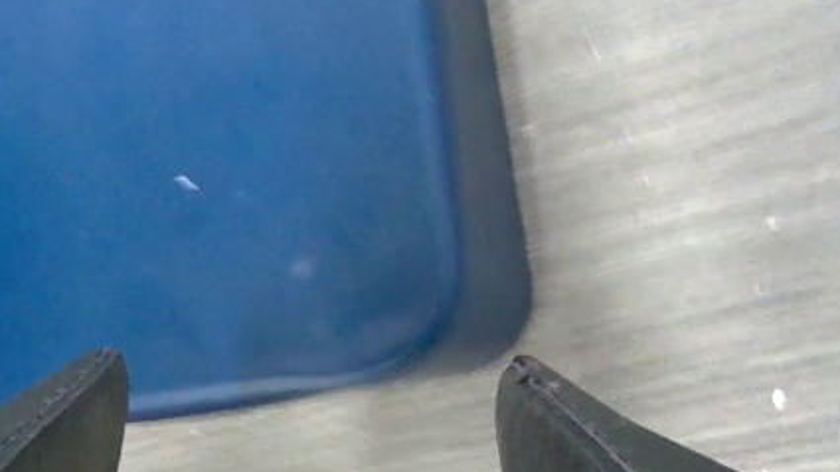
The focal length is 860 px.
Prompt: to reach the box near [147, 123] do the jaws go right? Return a boolean.
Response: False

Prompt: Looking down the gripper's axis, how far ahead of the tips is the box near [147, 123]?
Response: 7.9 centimeters

